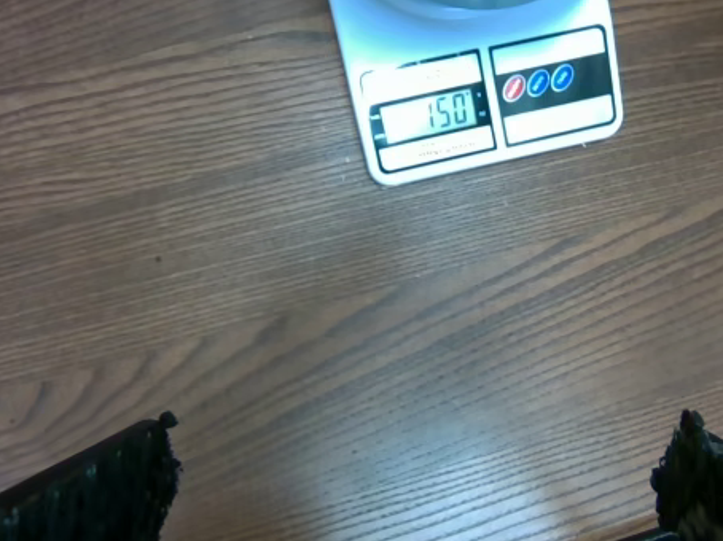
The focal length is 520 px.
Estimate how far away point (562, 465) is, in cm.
33.6
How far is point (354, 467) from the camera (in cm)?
32.3
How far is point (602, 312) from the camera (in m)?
0.33
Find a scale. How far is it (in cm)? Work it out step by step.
Position in the image: (484, 86)
Edge pixels: (349, 85), (612, 28)
Span in the image = √((612 - 349)² + (85 - 28)²) = 269 px
Physical span ≈ 15.3 cm
Depth = focal length · physical span / span in the image = 520 · 15.3 / 269 = 29.6 cm
